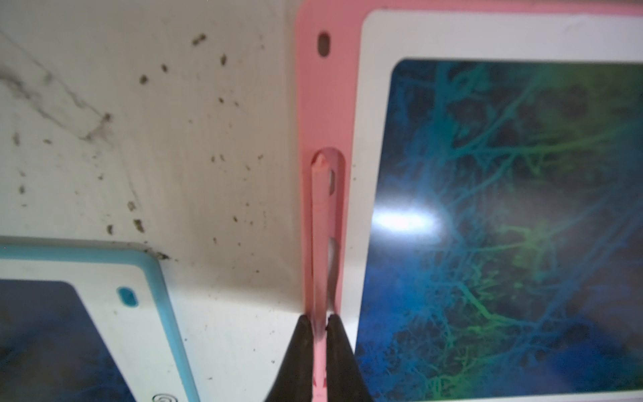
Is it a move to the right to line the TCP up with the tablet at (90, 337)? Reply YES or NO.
NO
